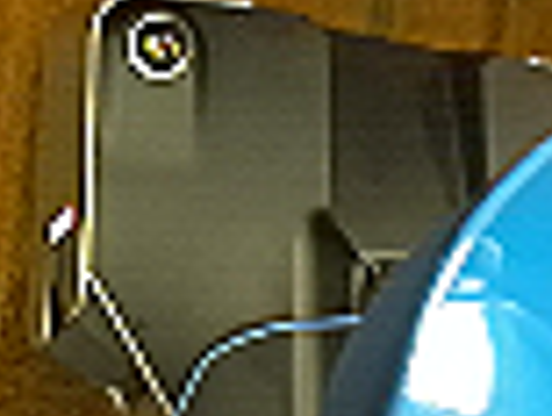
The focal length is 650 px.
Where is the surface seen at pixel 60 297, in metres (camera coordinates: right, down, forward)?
(-0.166, 0.069, 0.486)

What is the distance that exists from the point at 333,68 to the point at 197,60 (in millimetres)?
139

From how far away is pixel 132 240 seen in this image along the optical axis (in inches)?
19.27

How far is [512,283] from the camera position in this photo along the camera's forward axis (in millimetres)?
175

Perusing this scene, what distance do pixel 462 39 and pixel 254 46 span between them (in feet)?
1.991

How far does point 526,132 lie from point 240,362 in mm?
412

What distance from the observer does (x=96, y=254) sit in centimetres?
47.6

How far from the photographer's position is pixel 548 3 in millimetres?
1154

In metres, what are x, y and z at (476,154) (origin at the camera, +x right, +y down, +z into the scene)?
(0.200, -0.054, 0.690)

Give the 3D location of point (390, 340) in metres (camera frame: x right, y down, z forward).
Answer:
(0.019, 0.023, 0.115)

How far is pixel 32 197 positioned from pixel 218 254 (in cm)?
33.0

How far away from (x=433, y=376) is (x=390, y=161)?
46.9cm

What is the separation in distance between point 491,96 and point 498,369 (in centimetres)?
57.1

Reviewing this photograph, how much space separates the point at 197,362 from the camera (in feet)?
1.612

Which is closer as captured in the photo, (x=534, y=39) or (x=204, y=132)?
(x=204, y=132)

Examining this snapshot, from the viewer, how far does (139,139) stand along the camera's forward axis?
505 mm

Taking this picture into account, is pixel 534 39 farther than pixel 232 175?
Yes

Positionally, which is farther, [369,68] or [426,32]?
[426,32]

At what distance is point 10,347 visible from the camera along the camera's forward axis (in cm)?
72.8

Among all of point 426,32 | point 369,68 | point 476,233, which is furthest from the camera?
point 426,32

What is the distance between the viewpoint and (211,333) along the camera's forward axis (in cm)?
50.1

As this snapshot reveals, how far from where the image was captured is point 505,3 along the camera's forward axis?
111.0 centimetres

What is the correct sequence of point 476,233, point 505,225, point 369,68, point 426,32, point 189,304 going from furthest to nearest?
point 426,32 > point 369,68 > point 189,304 > point 505,225 > point 476,233
